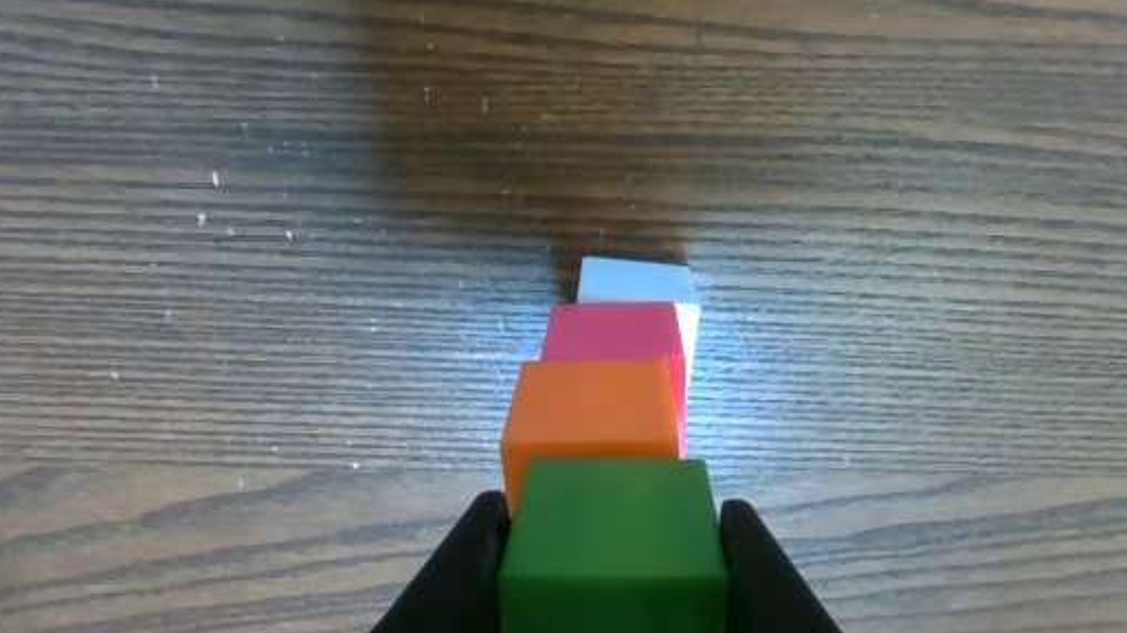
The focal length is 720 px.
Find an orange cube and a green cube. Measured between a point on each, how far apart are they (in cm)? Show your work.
Orange cube: pixel (589, 407), depth ≈ 10.5 cm
Green cube: pixel (614, 581), depth ≈ 7.7 cm
Offset across the image ≈ 1.5 cm
Depth offset = 10.5 - 7.7 = 2.8 cm
Distance = √(offset across the image² + depth offset²) = √(1.5² + 2.8²) = 3.2 cm
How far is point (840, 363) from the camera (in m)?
0.184
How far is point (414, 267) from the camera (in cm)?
17.3
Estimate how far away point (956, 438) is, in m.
0.192
